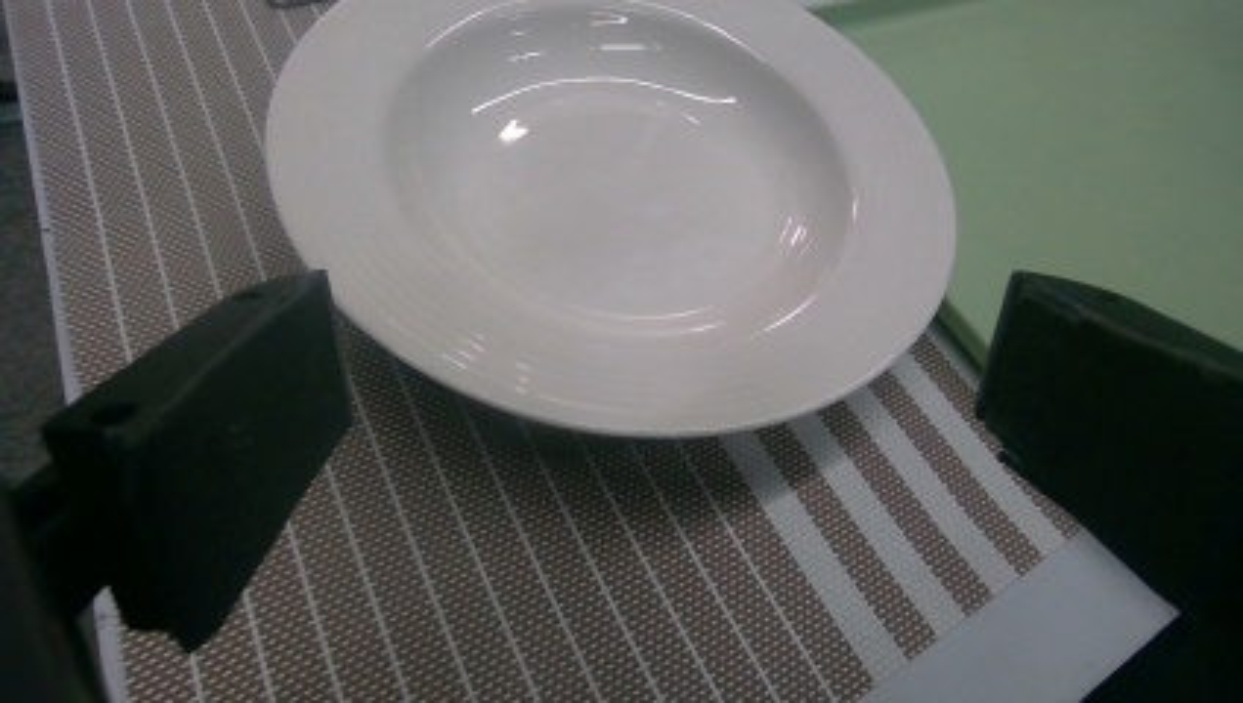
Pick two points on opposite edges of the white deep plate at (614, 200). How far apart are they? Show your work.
Actual span ≈ 20.1 cm
Edges: (282, 218), (954, 218)
Span in the image = 954 - 282 = 672 px
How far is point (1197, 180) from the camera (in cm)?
28.9
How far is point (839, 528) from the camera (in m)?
0.180
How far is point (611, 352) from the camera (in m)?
0.167
